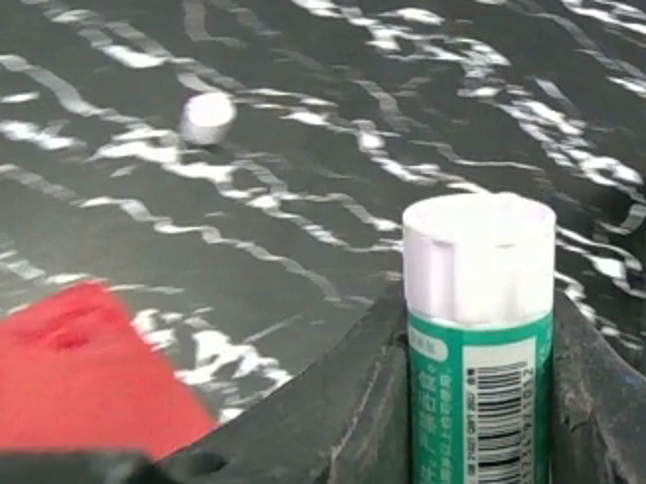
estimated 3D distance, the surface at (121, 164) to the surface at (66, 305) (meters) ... 0.08
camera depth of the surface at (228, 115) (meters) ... 0.48
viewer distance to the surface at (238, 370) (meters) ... 0.44
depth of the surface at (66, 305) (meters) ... 0.42
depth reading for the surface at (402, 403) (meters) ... 0.11
